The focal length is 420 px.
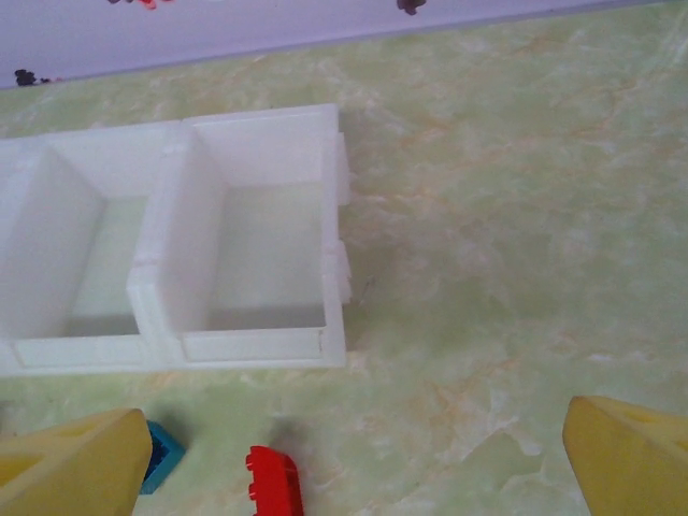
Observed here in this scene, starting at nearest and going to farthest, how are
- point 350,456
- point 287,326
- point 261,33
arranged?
point 350,456
point 287,326
point 261,33

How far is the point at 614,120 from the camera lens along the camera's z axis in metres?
0.367

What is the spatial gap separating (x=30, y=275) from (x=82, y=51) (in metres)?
0.333

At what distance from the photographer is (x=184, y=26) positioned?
18.59 inches

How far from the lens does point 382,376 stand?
0.945 feet

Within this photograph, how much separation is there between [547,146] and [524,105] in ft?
0.171

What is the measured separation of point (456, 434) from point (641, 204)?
0.758 ft

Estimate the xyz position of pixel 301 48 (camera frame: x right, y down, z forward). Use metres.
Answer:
(-0.051, -0.236, 0.468)

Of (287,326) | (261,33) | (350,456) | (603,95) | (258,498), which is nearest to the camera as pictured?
(258,498)

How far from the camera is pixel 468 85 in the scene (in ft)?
1.342

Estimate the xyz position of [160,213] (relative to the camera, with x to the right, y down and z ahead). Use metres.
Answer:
(-0.125, -0.030, 0.280)

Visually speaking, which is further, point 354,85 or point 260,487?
point 354,85

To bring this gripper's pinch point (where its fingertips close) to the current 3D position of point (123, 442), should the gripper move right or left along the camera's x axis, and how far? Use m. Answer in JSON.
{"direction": "left", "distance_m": 0.047}

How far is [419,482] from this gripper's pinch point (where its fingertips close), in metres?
0.196

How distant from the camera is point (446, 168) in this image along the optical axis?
0.365 m

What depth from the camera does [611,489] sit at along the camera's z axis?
7.8cm

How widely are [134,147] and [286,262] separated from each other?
151mm

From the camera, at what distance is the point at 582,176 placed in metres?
0.343

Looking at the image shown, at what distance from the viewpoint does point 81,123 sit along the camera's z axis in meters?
0.456

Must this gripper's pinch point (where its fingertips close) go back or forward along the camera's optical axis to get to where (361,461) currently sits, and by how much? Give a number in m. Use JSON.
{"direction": "forward", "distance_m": 0.172}

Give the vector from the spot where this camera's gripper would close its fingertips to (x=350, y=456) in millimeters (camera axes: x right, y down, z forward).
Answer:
(1, 90, 174)

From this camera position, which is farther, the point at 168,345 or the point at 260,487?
the point at 168,345

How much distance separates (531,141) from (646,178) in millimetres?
94

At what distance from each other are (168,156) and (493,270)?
0.255m

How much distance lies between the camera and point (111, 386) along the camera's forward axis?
309 mm

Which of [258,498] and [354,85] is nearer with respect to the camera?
[258,498]

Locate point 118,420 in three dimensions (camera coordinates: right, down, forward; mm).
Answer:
(-46, 33, 84)
